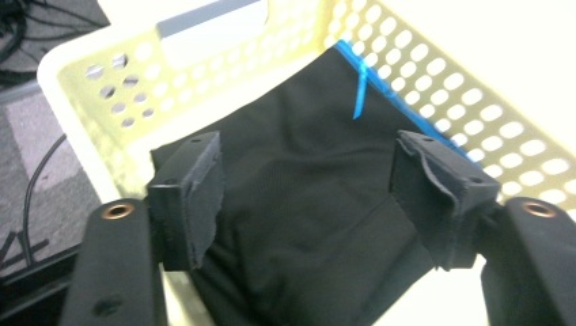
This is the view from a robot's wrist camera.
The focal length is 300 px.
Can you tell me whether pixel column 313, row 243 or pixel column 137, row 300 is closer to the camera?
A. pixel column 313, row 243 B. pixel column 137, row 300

B

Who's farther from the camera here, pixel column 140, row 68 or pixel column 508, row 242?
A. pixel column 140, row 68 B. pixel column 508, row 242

A

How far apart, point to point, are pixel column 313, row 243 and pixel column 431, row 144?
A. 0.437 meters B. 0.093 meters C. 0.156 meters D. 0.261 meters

B

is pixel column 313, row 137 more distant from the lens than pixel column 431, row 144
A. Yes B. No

A

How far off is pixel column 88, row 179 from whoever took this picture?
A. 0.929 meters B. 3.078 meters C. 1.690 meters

A

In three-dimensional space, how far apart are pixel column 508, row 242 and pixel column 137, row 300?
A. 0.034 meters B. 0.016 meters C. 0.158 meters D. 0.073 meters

D

